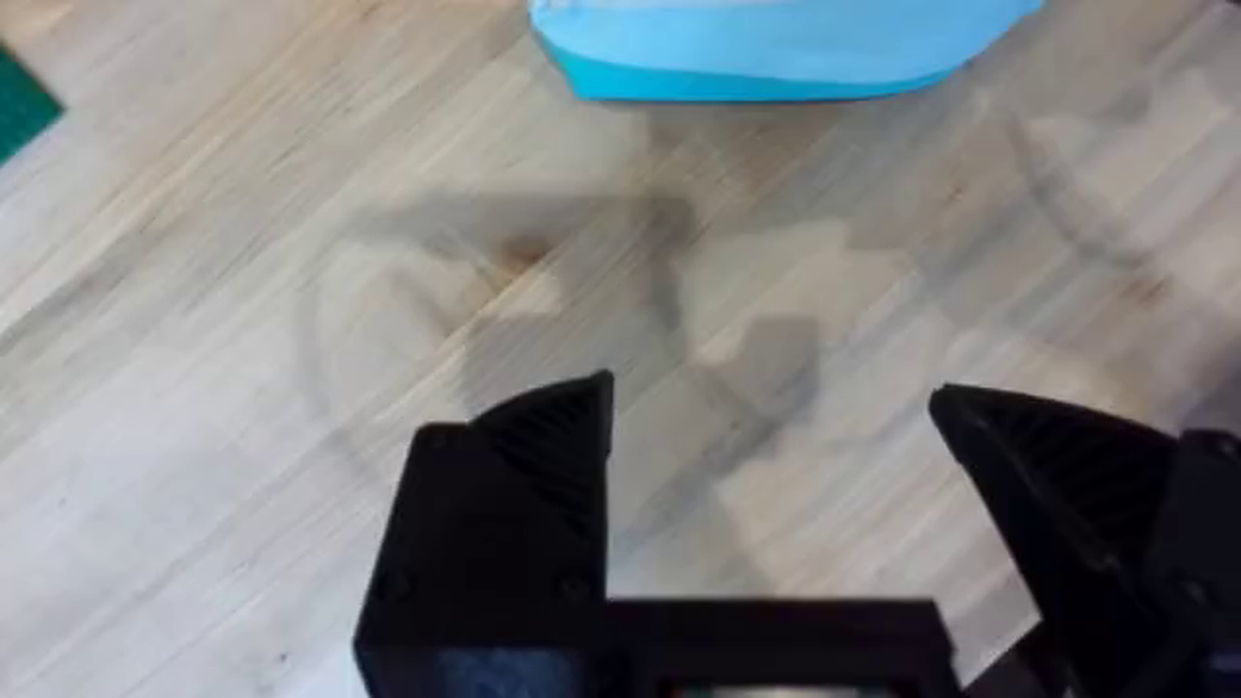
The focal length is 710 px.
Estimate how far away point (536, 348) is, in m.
0.374
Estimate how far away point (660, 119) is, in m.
0.375
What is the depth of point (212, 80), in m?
0.345
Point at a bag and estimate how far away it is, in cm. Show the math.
Pixel: (778, 47)
Edge pixels: (547, 51), (982, 51)
Apparent span = 982 - 547 = 435 px
Real span ≈ 21.7 cm
Depth = focal length × real span / apparent span = 710 × 21.7 / 435 = 35.4 cm
